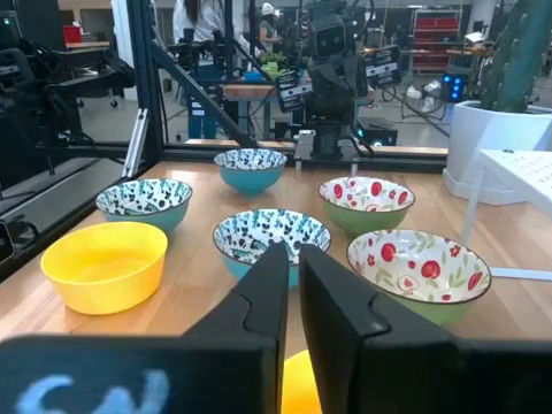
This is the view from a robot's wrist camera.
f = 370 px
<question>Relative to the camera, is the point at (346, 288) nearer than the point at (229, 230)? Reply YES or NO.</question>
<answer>YES</answer>
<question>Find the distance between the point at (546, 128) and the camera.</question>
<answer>About 57.6 cm</answer>
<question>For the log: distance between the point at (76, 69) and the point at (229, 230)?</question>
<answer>About 56.8 cm</answer>
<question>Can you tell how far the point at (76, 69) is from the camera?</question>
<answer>About 74.5 cm</answer>
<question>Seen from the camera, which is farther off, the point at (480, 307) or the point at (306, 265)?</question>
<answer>The point at (480, 307)</answer>
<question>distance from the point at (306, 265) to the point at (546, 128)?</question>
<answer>About 63.5 cm</answer>
